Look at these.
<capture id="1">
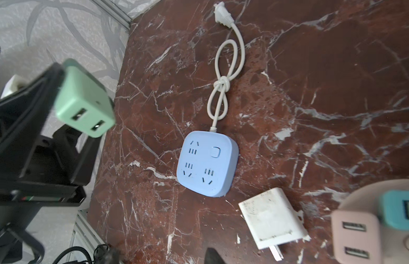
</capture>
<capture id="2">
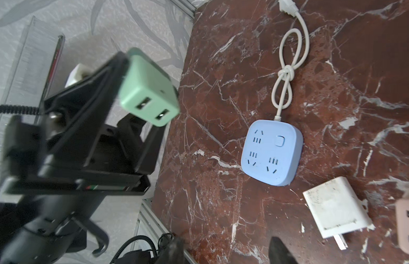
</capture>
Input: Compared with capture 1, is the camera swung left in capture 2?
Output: yes
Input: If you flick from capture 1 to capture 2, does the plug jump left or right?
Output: right
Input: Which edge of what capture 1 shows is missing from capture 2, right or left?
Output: right
